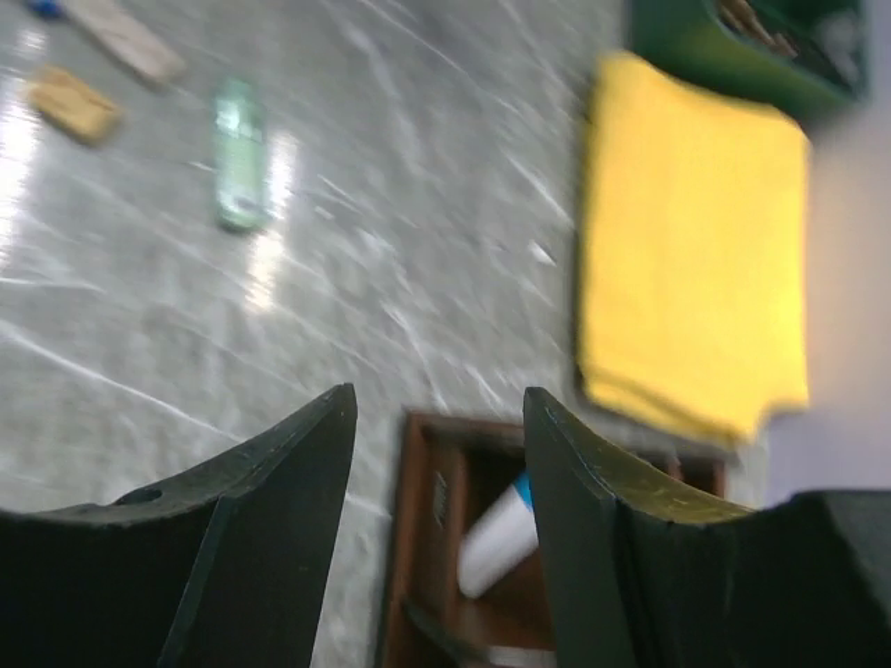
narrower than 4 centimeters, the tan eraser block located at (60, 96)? Yes.
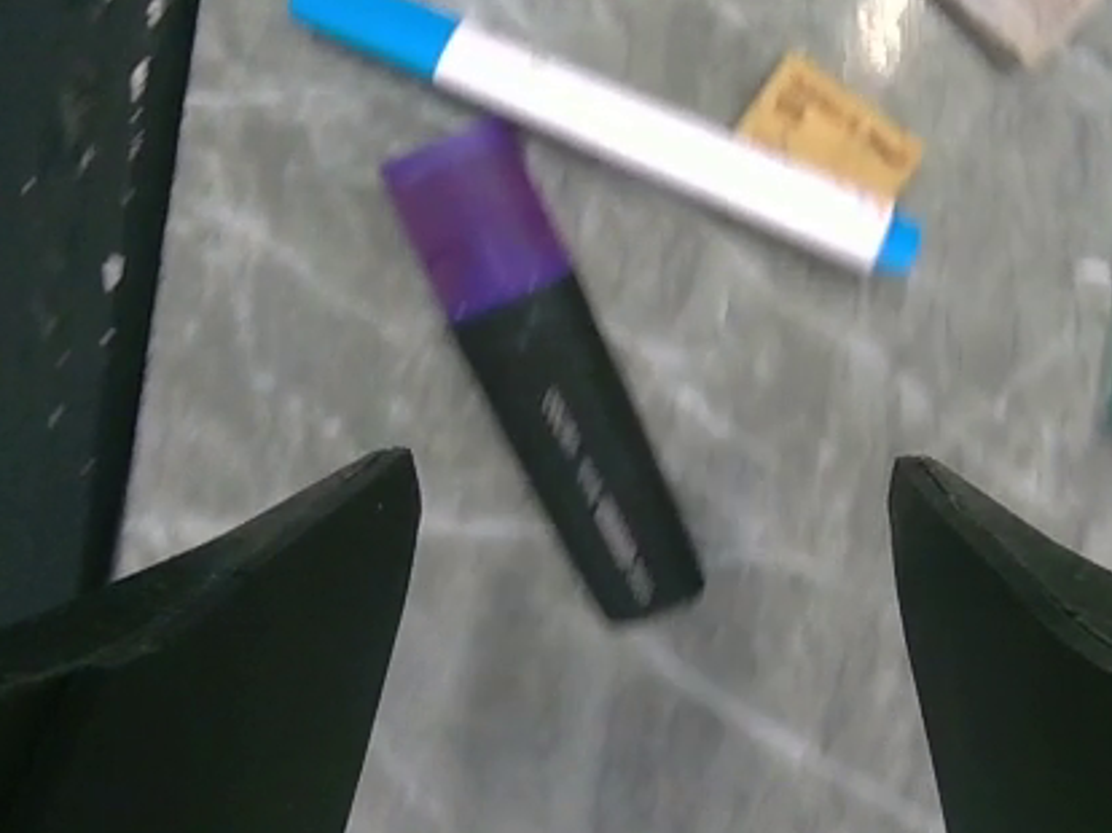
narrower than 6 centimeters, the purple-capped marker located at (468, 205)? Yes.
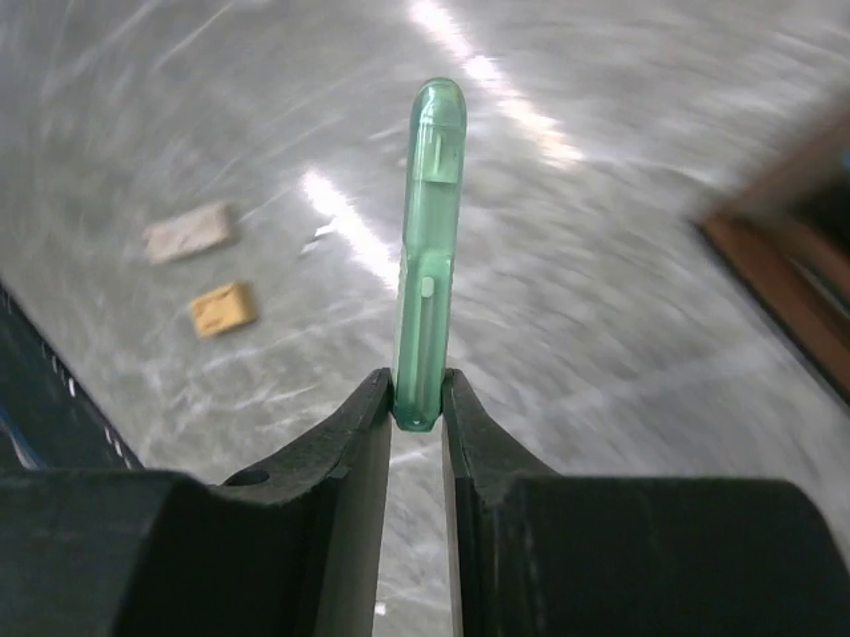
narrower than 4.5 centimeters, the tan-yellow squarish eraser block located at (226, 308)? Yes.
